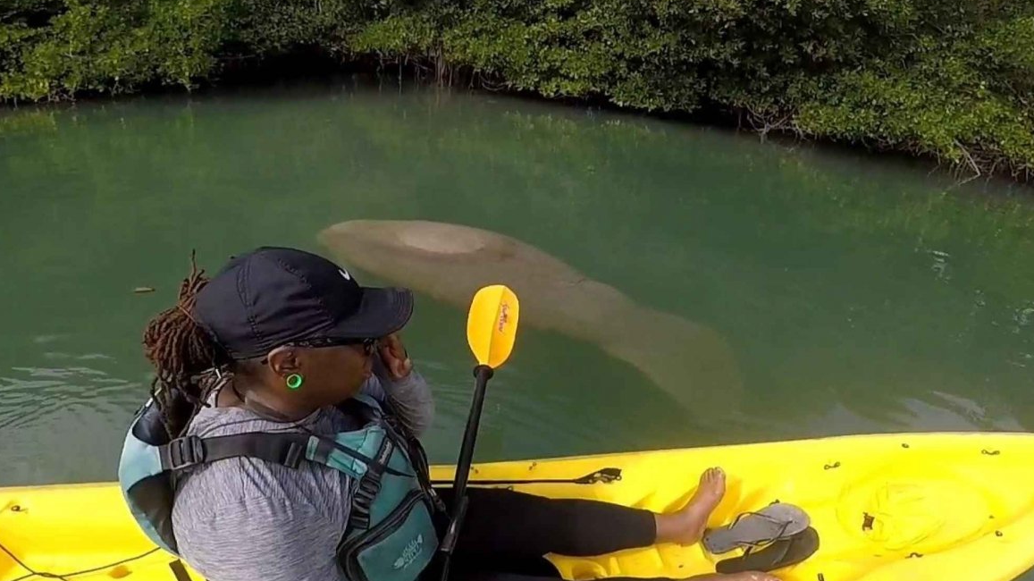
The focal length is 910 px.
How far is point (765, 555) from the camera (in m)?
2.941
